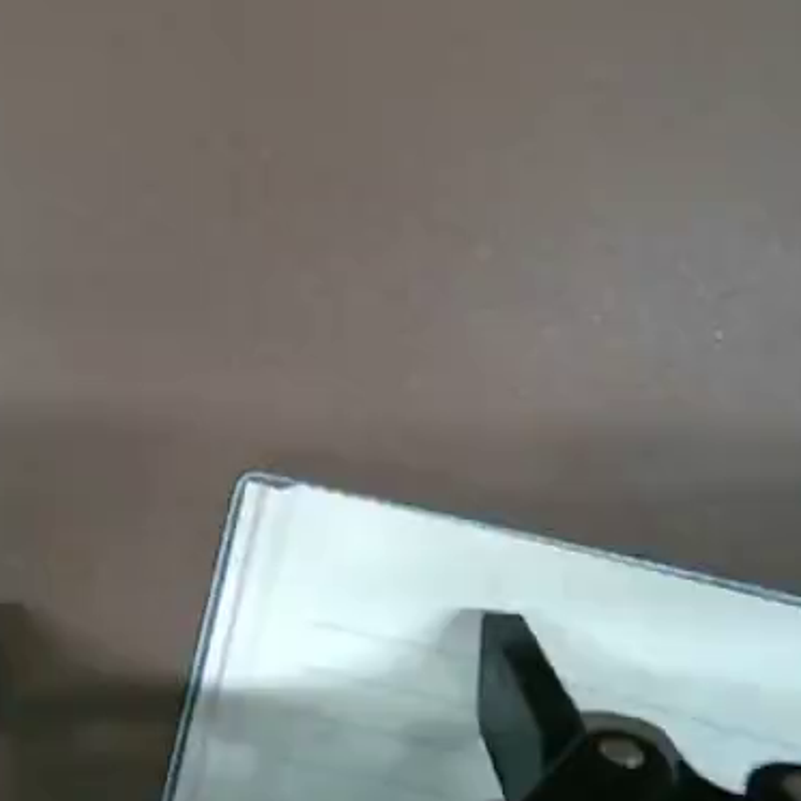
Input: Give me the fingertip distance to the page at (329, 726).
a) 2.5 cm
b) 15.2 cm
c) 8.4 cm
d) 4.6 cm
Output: a
